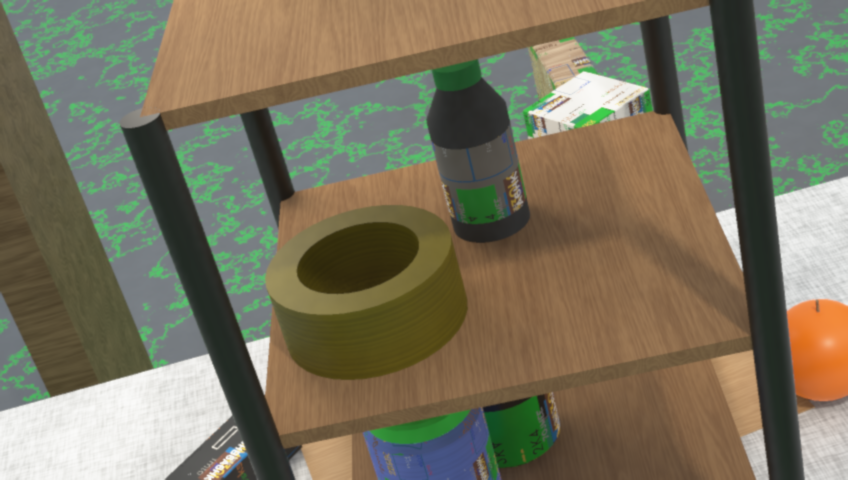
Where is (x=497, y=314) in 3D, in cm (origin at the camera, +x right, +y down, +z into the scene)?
(4.4, 4.5, 82.4)

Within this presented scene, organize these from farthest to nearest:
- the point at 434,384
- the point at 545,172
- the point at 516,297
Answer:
the point at 545,172 > the point at 516,297 > the point at 434,384

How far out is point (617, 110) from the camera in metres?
1.042

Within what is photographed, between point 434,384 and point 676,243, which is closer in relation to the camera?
point 434,384

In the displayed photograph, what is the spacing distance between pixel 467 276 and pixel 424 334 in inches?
3.21

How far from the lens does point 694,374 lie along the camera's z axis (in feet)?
3.480

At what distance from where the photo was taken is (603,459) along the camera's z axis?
100.4 cm

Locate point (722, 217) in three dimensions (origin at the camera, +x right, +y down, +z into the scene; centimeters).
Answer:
(27.3, -2.1, 125.4)

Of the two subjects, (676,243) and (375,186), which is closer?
(676,243)

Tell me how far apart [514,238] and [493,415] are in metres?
0.159

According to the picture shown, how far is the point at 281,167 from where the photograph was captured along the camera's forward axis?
39.13 inches

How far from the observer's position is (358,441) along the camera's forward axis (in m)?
1.085

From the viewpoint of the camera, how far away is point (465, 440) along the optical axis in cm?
87.6

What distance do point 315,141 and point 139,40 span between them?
1194mm

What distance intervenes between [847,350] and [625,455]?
0.175m

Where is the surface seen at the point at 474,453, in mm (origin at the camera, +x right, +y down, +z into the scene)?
(33, 138, 885)

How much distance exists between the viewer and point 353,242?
861 millimetres

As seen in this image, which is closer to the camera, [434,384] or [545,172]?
[434,384]

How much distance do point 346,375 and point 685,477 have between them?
0.299m

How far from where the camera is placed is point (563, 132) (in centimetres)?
99.6

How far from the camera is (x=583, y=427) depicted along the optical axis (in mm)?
1038

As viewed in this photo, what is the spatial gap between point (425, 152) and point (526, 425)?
243.1 centimetres

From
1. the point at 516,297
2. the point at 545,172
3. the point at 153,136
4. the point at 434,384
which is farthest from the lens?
the point at 545,172
